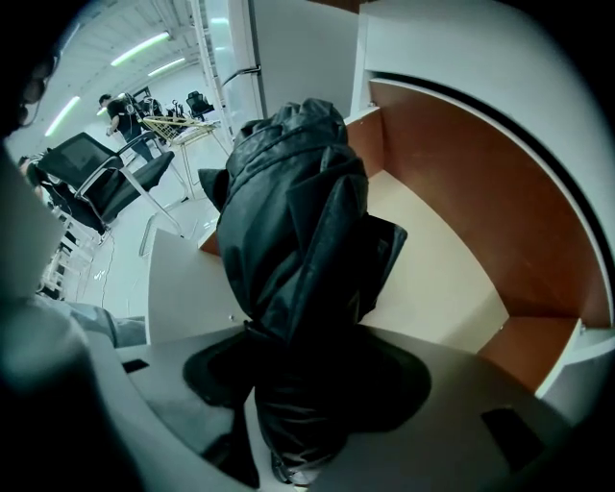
From the viewpoint of this photo, the black folded umbrella at (294, 240) is 69 millimetres away.
The camera is separated from point (206, 176) by 86 millimetres.
Point (280, 159) appears at a camera distance of 67 millimetres.
The range from the camera to point (249, 124) is 84 millimetres.
